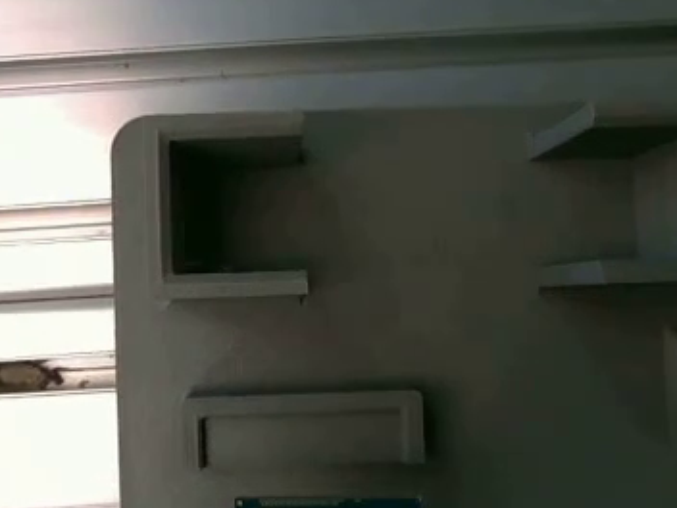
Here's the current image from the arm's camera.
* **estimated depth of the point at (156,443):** 18.9 cm
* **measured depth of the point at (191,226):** 18.2 cm
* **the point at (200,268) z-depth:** 18.9 cm
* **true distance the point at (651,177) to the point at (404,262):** 6.4 cm
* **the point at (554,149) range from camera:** 18.8 cm
